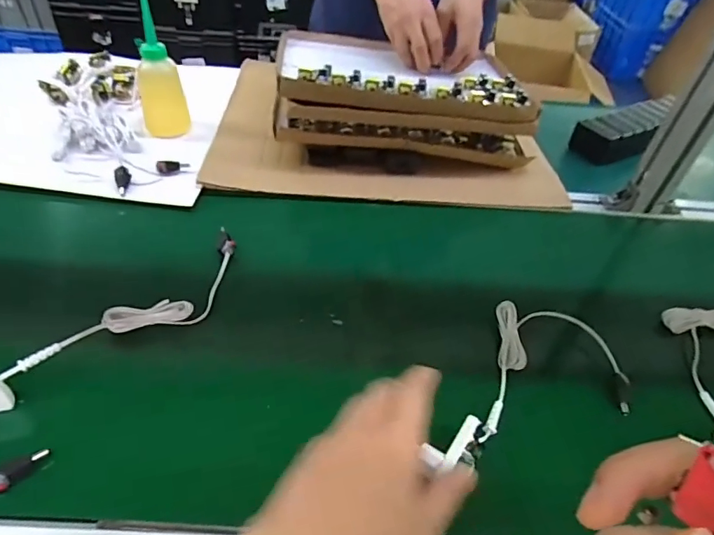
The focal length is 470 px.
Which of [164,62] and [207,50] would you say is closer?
[164,62]

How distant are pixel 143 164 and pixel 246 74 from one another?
33.7 cm

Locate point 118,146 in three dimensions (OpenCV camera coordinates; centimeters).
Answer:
(-32.4, -16.4, 63.3)

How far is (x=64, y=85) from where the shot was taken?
28.16 inches

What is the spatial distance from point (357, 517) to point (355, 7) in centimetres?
86.0

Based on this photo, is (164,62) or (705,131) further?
(164,62)

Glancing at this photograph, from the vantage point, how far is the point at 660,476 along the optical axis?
159mm

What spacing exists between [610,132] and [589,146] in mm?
36

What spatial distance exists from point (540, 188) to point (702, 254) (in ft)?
0.69

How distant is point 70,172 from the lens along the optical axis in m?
0.60

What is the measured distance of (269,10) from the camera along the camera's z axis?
7.638 ft

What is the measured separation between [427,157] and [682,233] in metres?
0.34

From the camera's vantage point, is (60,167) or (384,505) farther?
(60,167)

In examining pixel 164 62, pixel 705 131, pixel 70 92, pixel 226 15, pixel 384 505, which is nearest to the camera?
pixel 384 505

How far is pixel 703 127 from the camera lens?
570mm

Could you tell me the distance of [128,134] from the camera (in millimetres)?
656

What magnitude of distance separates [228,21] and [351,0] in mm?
1800

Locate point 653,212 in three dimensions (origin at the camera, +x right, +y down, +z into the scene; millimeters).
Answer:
(405, -75, 657)

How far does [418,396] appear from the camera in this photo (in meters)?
0.32

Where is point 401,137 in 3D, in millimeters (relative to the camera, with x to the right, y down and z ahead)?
(61, -183, 667)

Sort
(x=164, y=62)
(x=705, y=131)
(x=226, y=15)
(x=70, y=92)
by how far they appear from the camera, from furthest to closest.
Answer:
(x=226, y=15), (x=70, y=92), (x=164, y=62), (x=705, y=131)

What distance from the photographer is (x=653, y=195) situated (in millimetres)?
635

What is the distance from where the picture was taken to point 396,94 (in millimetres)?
612
